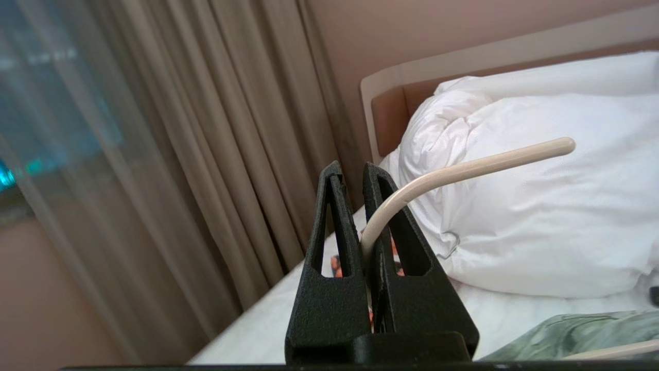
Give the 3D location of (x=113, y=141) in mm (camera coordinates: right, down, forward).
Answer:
(-890, -182, 1332)

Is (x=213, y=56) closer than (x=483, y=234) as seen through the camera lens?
No

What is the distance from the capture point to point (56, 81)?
1.209 m

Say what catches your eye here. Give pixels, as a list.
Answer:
- cream hanger [463, 167]

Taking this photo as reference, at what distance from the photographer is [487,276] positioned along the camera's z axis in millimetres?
836

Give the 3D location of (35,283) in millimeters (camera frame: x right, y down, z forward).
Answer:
(-1085, 358, 1187)

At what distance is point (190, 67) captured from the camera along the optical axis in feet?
4.657

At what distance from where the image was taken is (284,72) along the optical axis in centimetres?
181.2

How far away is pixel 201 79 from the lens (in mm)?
1431

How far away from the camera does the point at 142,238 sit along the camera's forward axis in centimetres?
141.4

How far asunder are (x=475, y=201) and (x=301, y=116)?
125.6 centimetres

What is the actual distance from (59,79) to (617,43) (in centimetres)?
205.2

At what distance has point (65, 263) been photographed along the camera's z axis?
4.074ft

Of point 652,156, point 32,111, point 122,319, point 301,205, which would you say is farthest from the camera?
point 301,205

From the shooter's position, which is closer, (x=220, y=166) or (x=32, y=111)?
(x=32, y=111)

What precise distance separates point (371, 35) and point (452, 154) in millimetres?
1154

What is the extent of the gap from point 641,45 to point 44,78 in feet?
6.996

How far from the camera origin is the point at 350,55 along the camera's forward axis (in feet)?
6.433
